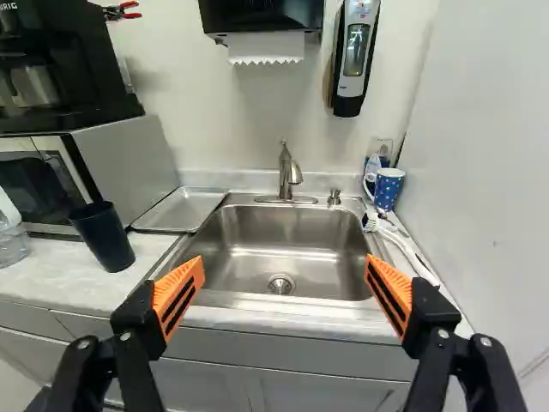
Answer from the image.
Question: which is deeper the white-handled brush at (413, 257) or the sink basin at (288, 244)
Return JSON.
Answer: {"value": "sink basin"}

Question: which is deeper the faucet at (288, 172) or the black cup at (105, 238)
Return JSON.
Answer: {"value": "faucet"}

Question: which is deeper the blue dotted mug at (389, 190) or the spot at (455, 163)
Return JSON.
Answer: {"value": "blue dotted mug at (389, 190)"}

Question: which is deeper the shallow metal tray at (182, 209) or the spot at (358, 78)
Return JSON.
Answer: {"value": "shallow metal tray at (182, 209)"}

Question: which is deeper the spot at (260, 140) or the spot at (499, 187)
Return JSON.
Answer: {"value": "spot at (260, 140)"}

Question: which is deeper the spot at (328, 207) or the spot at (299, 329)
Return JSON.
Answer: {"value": "spot at (328, 207)"}

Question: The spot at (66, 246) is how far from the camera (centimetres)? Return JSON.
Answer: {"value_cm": 60.9}

